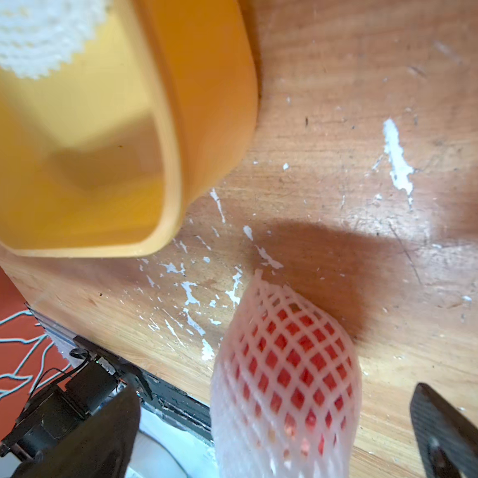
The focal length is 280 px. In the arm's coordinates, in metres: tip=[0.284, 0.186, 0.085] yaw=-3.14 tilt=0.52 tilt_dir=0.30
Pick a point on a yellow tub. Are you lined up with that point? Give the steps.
Yellow tub: pixel (74, 159)
Spot straight below the gripper: (346, 270)
Offset right in the image ~ -0.221 m
Offset up in the image ~ 0.020 m
Image right, in the arm's axes = (cos(yaw), sin(yaw)) = (cos(-3.14), sin(-3.14)) = (-1.000, -0.002)
Image up, in the arm's axes = (-sin(yaw), cos(yaw)) = (0.002, -1.000)
Move = offset right * image right + offset up * image up = -0.221 * (-1.000, -0.002) + 0.020 * (0.002, -1.000) = (0.221, -0.020) m
New position = tip + move = (0.284, 0.186) + (0.221, -0.020) = (0.505, 0.166) m
Distance to move = sqrt(0.221**2 + (-0.020)**2) = 0.222 m
Lined up (within 0.02 m)? 0.222 >= 0.02, so no
